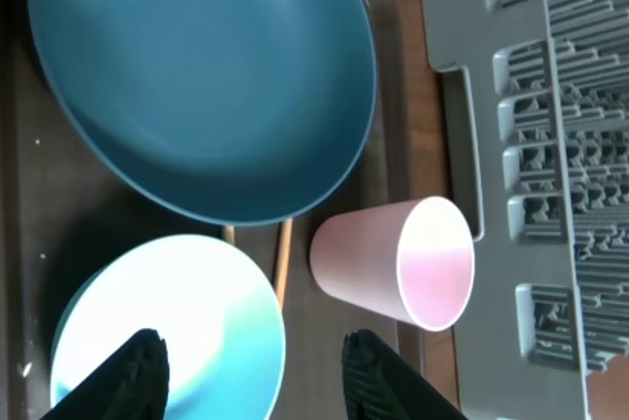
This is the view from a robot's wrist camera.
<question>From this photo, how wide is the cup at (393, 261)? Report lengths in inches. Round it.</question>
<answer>4 inches</answer>
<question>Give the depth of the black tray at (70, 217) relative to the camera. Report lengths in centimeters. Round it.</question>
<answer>25 centimeters</answer>
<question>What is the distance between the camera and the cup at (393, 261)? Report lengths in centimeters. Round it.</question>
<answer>27 centimeters</answer>
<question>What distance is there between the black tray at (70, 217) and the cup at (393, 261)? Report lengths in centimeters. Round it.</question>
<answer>17 centimeters</answer>
